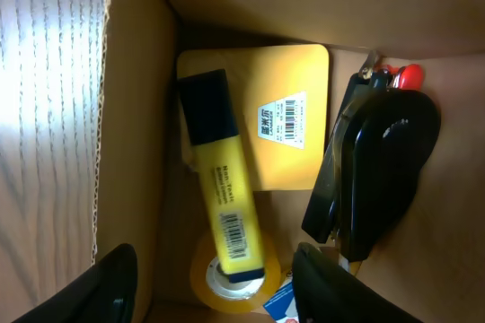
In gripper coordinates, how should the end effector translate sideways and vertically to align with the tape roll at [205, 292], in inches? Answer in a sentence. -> The alignment correction needed for the tape roll at [205, 292] in the gripper frame is 0.2 inches to the left and 3.1 inches down.
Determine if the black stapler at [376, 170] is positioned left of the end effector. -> no
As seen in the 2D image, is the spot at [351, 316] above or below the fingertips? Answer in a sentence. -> In the 2D image, the spot at [351, 316] is below the fingertips.
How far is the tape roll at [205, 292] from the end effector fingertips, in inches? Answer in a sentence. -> The distance from the fingertips to the tape roll at [205, 292] is 3.9 inches.
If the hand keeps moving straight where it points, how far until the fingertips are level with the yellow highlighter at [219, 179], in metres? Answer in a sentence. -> Depth-wise, along the approach, the yellow highlighter at [219, 179] lies in front of the fingers by 0.068 metres.
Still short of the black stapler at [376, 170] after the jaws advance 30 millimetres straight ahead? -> yes
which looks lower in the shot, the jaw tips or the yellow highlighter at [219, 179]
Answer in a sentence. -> The jaw tips are lower in the shot.
